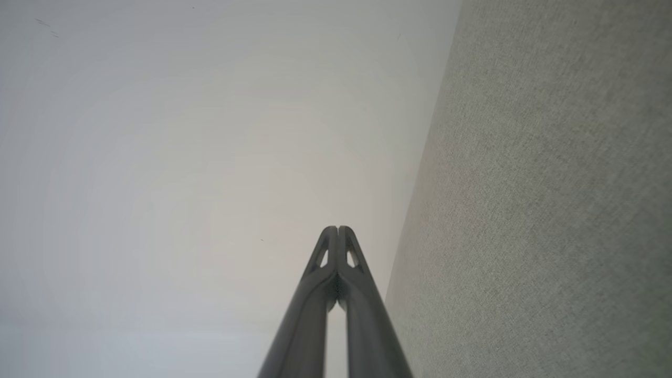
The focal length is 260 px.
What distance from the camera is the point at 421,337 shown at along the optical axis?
33.3 centimetres

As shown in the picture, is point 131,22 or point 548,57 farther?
point 131,22

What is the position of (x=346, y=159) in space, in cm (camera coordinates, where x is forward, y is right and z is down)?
(55.3, 2.3, -6.2)

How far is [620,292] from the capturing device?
0.104m

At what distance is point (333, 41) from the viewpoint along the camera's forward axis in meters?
0.463

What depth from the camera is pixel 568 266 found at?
0.129m

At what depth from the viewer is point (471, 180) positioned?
0.223 metres

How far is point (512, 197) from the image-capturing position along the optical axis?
0.559 feet

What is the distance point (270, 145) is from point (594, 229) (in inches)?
19.55

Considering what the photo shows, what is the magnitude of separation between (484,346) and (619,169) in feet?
0.532

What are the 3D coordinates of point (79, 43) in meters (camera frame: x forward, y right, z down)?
(0.410, -0.434, -0.246)

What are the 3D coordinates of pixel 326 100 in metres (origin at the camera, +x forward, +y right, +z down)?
(0.502, -0.017, -0.173)

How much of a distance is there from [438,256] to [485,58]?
198 mm

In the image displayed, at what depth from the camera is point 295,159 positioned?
21.46 inches

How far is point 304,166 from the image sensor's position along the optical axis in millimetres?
554

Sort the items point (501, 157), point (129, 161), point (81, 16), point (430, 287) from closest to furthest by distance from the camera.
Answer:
1. point (501, 157)
2. point (430, 287)
3. point (81, 16)
4. point (129, 161)

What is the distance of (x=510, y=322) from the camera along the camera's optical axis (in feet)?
0.559

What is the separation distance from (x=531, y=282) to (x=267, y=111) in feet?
1.557

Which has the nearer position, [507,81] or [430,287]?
[507,81]

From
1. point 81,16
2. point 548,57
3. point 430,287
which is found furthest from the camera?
point 81,16

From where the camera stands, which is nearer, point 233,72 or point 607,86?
point 607,86

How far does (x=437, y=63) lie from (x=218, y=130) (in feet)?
1.458

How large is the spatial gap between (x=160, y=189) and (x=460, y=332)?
1.934 ft
